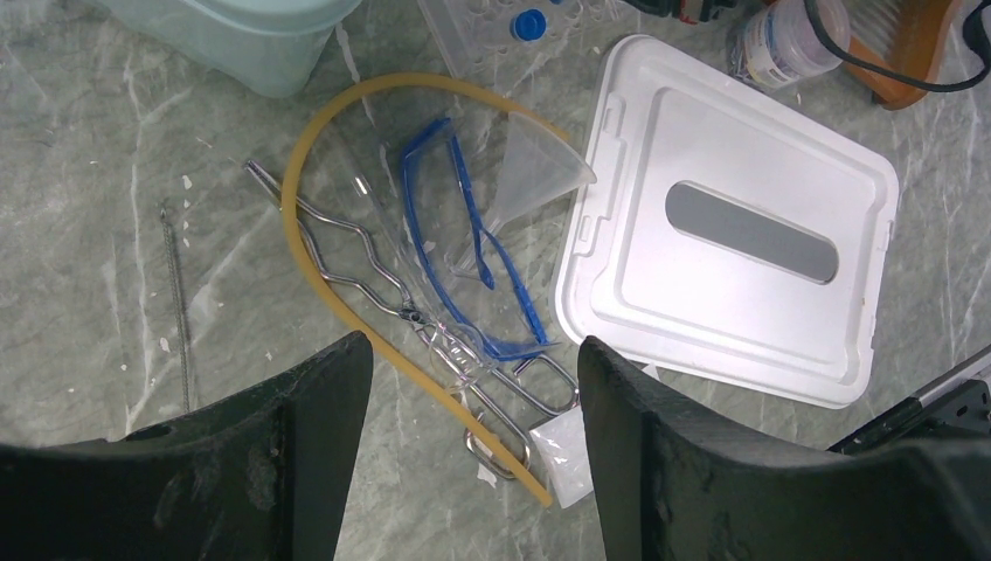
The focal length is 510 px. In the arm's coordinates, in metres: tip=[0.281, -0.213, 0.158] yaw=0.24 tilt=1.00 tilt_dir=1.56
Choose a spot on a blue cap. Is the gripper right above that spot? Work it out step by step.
Blue cap: pixel (531, 22)
Going straight down, the gripper lands at: (391, 328)
Error right in the image ≈ 0.045 m
Error up in the image ≈ 0.141 m
Image right, in the arm's axes = (cos(yaw), sin(yaw)) = (cos(0.24), sin(0.24)) = (0.971, 0.238)
Image up, in the arm's axes = (-sin(yaw), cos(yaw)) = (-0.238, 0.971)
Move = error right * image right + error up * image up = 0.045 * (0.971, 0.238) + 0.141 * (-0.238, 0.971) = (0.010, 0.148) m
New position = tip + move = (0.281, -0.213) + (0.010, 0.148) = (0.291, -0.065) m
Length of the move = sqrt(0.010^2 + 0.148^2) = 0.148 m
Lined up (within 0.02 m)? 0.148 >= 0.02, so no
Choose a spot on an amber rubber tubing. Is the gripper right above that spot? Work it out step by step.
Amber rubber tubing: pixel (407, 78)
Going straight down, the gripper lands at: (391, 328)
Error right in the image ≈ 0.004 m
Error up in the image ≈ 0.143 m
Image right, in the arm's axes = (cos(yaw), sin(yaw)) = (cos(0.24), sin(0.24)) = (0.971, 0.238)
Image up, in the arm's axes = (-sin(yaw), cos(yaw)) = (-0.238, 0.971)
Move = error right * image right + error up * image up = 0.004 * (0.971, 0.238) + 0.143 * (-0.238, 0.971) = (-0.030, 0.140) m
New position = tip + move = (0.281, -0.213) + (-0.030, 0.140) = (0.251, -0.073) m
Length of the move = sqrt((-0.030)^2 + 0.140^2) = 0.143 m
Lined up (within 0.02 m)? 0.143 >= 0.02, so no
